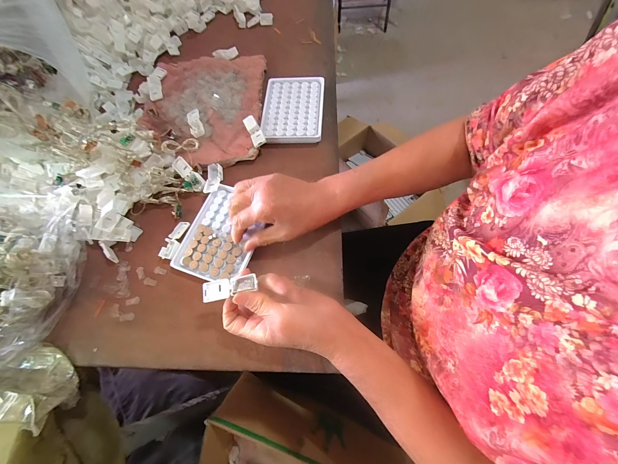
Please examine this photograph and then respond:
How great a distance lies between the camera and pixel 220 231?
0.35m

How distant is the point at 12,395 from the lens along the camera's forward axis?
26.2 centimetres

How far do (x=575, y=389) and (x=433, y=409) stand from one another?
0.12 meters

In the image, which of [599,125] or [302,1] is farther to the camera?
[302,1]

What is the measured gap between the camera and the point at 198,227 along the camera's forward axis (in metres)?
0.34

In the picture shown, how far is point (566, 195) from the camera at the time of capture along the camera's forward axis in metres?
0.17

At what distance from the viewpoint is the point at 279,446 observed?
1.464ft

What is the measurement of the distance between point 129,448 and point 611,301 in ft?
1.96

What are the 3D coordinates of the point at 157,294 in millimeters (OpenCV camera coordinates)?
(-192, 79, 331)

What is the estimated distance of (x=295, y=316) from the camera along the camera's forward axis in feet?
0.80

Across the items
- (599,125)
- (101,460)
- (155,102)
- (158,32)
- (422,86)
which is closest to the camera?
(599,125)

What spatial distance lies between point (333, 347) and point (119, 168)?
370 millimetres

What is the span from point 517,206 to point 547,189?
0.02m

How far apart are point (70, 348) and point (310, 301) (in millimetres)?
301

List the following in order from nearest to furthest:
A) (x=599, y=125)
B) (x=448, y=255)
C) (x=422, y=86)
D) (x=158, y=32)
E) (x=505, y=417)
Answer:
1. (x=599, y=125)
2. (x=505, y=417)
3. (x=448, y=255)
4. (x=158, y=32)
5. (x=422, y=86)

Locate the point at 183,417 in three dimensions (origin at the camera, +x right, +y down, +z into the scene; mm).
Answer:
(-262, 385, 544)

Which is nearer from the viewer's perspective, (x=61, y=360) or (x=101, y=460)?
(x=61, y=360)

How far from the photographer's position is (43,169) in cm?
36.7

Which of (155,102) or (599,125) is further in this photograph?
(155,102)

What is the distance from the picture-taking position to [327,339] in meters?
0.24

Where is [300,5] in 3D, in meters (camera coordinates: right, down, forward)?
(-0.017, -0.480, 0.553)

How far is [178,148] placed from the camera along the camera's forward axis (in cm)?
40.3
